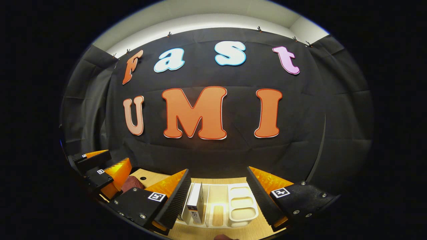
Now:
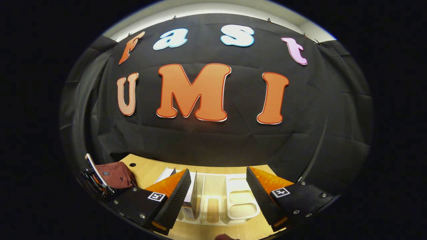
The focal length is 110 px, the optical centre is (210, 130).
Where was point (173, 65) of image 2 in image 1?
[175, 89]
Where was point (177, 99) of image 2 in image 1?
[181, 121]
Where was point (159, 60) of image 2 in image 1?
[161, 83]
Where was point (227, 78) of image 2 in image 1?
[224, 100]
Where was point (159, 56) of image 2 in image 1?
[161, 79]
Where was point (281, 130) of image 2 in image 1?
[279, 141]
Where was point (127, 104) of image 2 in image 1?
[135, 125]
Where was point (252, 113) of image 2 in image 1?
[249, 129]
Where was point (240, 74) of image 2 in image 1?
[235, 94]
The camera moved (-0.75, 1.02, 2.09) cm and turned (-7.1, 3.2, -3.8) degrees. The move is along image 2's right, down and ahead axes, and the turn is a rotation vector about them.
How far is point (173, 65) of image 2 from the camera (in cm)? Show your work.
Same point in image 1: (175, 89)
Lens distortion: too large to triangulate
Depth by eye ≈ 14.2 cm
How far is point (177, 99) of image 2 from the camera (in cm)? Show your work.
Same point in image 1: (181, 121)
Lens distortion: too large to triangulate
Depth by eye ≈ 16.0 cm
